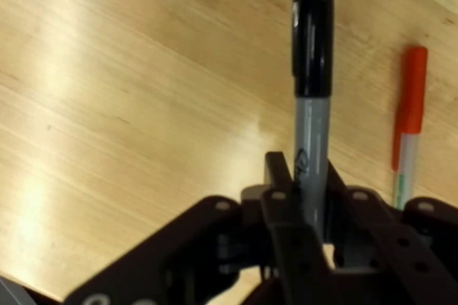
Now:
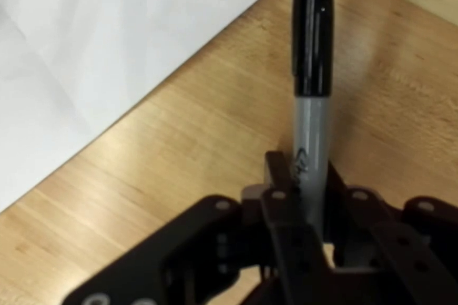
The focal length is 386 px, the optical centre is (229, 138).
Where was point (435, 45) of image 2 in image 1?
out of view
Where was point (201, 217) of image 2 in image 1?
on the gripper
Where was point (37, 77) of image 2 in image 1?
out of view
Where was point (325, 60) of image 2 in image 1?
moved
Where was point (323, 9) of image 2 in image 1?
moved
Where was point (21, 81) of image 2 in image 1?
out of view
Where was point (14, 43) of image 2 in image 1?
out of view
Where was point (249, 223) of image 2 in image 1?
on the gripper
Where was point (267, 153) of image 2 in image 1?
on the gripper
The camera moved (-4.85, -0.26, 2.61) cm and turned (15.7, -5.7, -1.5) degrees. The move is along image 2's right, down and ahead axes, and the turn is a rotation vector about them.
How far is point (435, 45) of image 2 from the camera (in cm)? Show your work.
In image 1: out of view, so can't triangulate
Depth by eye ≈ 16.3 cm
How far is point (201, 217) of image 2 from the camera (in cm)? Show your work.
In image 1: it moves with the camera, so can't triangulate
Depth by eye ≈ 11.3 cm
